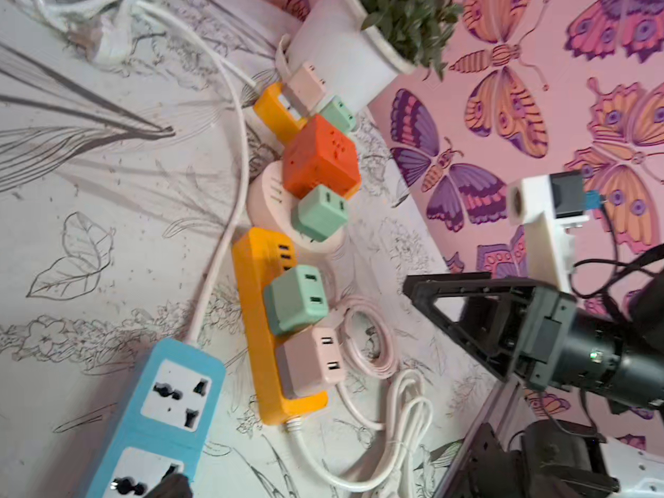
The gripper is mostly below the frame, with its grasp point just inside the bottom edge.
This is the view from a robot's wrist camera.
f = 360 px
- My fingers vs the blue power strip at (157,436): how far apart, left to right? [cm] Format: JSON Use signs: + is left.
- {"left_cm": 11.8}
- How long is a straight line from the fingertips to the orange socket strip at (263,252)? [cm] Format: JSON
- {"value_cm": 25.2}
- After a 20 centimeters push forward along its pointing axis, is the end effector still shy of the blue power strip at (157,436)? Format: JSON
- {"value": false}
